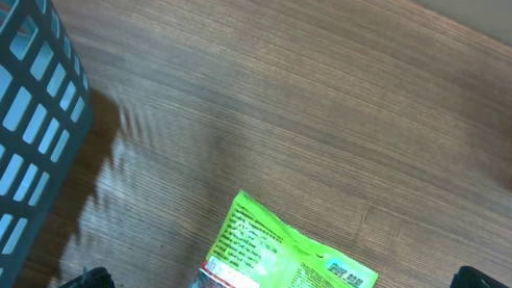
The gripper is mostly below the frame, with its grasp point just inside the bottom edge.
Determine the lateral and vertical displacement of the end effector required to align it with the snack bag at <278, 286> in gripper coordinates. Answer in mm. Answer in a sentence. It's 4 millimeters to the left and 132 millimeters down.
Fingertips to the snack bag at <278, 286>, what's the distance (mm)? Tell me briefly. approx 186 millimeters
